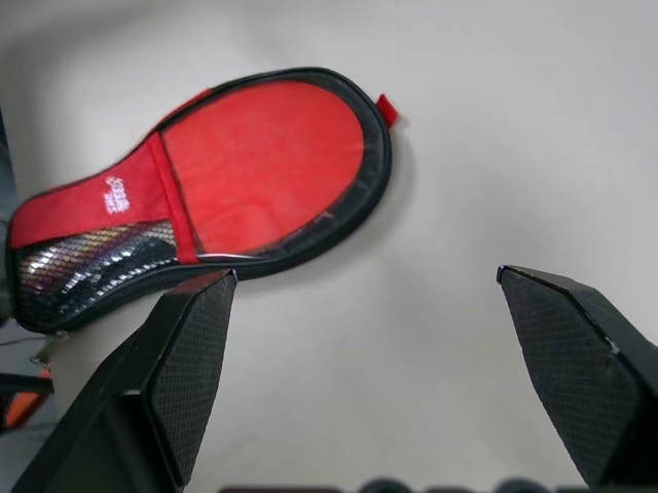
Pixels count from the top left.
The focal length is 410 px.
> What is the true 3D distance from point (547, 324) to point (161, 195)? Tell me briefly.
approx 25.8 cm
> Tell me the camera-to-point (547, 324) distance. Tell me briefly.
Roughly 8.2 cm from the viewpoint.
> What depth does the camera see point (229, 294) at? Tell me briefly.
Roughly 10.2 cm.
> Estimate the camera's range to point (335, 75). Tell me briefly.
Depth: 30.2 cm.
